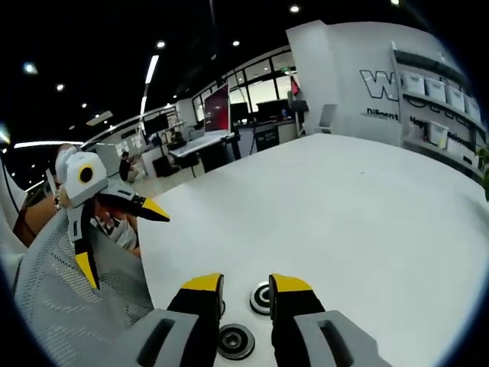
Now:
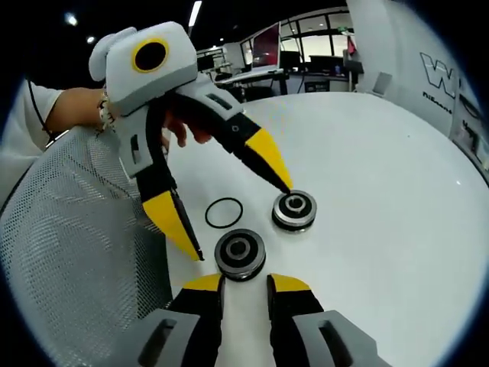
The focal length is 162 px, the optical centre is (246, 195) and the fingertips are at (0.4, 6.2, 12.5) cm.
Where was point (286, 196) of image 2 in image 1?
[258, 289]
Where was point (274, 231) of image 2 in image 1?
[255, 317]
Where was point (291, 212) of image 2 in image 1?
[266, 303]
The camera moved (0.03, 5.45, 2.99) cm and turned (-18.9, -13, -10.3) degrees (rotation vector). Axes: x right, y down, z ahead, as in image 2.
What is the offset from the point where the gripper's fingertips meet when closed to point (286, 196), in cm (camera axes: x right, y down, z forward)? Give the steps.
In image 1: (258, 289)
Lens distortion: too large to triangulate
Estimated depth ~ 15.6 cm
Right of the camera = (x - centre x) * depth / focal length = (286 - 246) * 15.6 / 162 = 3.9 cm
Down from the camera = (y - centre y) * depth / focal length = (196 - 195) * 15.6 / 162 = 0.1 cm
Offset = (right, down, depth) - fingertips = (3.9, 0.1, 15.6) - (0.4, 6.2, 12.5) = (3.5, -6.1, 3.1) cm
Would closing now pinch that exact spot? no
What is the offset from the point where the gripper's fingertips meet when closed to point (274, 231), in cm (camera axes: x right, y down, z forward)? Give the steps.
In image 1: (255, 317)
Lens distortion: too large to triangulate
Estimated depth ~ 15.2 cm
Right of the camera = (x - centre x) * depth / focal length = (274 - 246) * 15.2 / 162 = 2.6 cm
Down from the camera = (y - centre y) * depth / focal length = (231 - 195) * 15.2 / 162 = 3.4 cm
Offset = (right, down, depth) - fingertips = (2.6, 3.4, 15.2) - (0.4, 6.2, 12.5) = (2.2, -2.8, 2.7) cm
Would closing now pinch that exact spot? no
